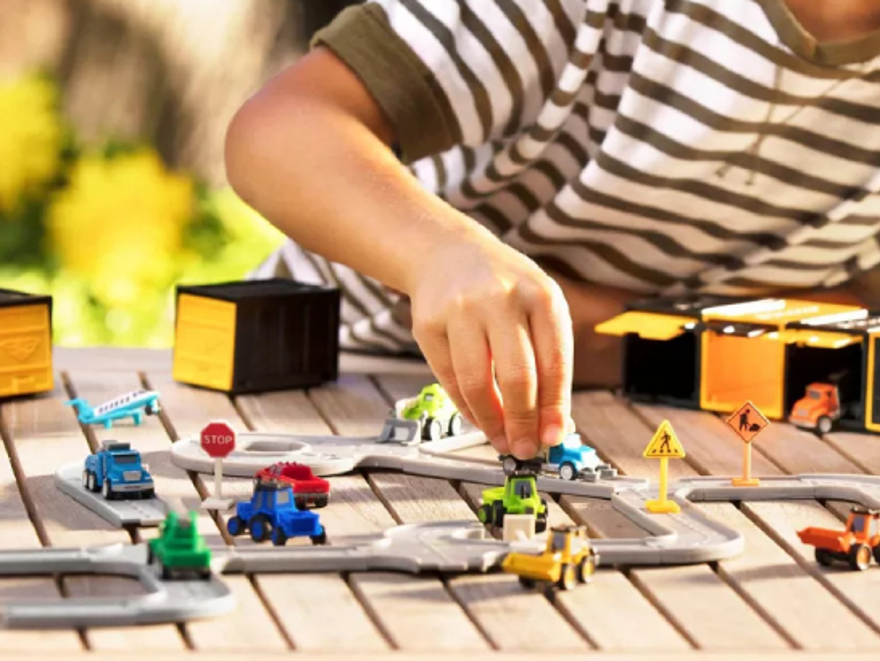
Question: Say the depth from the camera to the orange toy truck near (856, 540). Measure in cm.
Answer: About 125.0 centimetres.

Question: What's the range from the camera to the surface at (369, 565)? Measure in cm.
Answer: About 123.1 centimetres.

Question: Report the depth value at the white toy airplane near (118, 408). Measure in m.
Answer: About 1.476 metres.

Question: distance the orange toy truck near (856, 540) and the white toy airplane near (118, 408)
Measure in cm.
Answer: About 42.8 centimetres.

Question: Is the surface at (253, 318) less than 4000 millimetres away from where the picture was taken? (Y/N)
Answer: Y.

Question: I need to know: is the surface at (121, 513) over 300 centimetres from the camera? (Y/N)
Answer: N.

